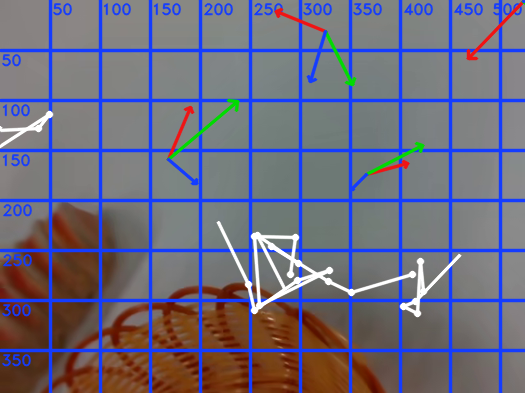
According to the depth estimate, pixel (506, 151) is two hundred fifty-two millimetres from the camera.
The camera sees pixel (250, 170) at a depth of three hundred twenty millimetres.
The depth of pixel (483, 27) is two hundred eighty-nine millimetres.
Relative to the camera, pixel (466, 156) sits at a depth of two hundred sixty millimetres.
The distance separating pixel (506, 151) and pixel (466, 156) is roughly nineteen millimetres.
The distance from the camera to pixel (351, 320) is two hundred fifty-one millimetres.
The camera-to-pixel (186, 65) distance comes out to three hundred ninety-two millimetres.
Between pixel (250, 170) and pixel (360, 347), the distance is one hundred thirty-two millimetres.
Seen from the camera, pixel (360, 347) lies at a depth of two hundred forty-three millimetres.
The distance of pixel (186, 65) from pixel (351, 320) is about two hundred forty-two millimetres.
